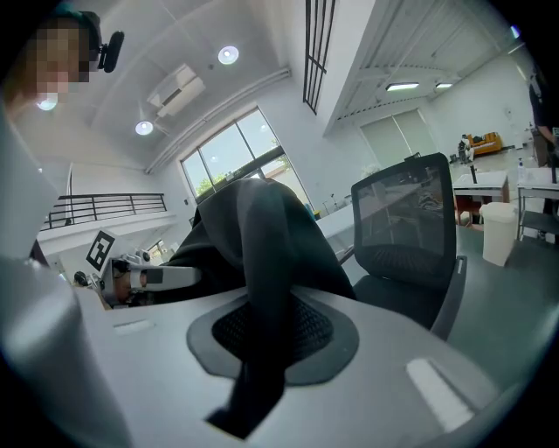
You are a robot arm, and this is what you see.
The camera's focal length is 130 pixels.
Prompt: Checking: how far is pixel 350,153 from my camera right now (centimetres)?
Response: 325 cm

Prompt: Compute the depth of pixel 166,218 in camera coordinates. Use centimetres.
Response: 405 cm

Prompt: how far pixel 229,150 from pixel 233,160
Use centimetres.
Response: 40 cm

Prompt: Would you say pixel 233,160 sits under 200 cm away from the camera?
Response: no

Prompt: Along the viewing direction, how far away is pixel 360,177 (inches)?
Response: 129 in

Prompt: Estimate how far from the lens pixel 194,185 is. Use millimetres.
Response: 4386 mm

